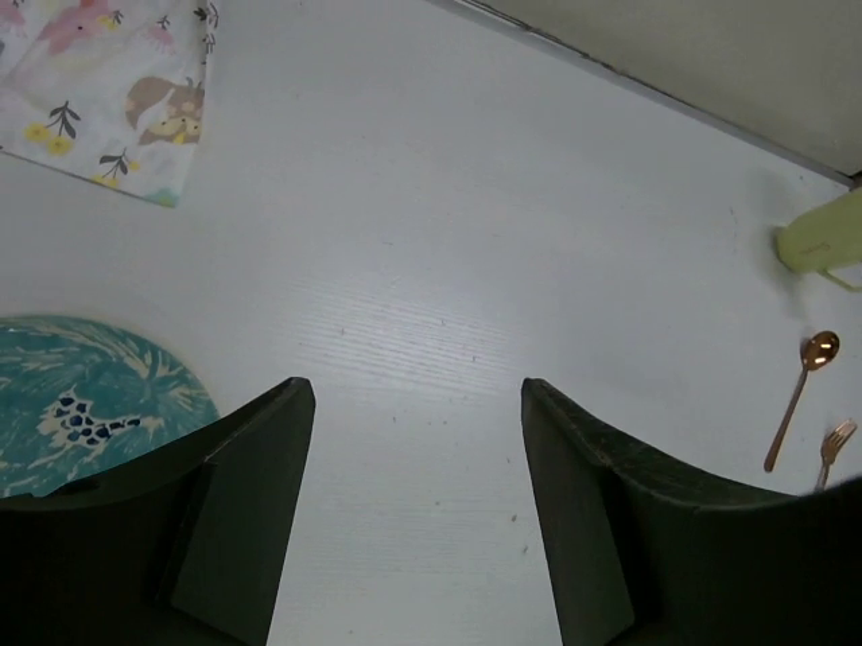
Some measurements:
How far apart sideways are the gripper tips and the round plate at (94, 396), and in what direction? No need to be exact. Reply in plain English. It's 8 in to the left.
Along the approach direction, how far is the round plate past the fingertips? No need to be exact. Reply in plain English. It's 4 in.
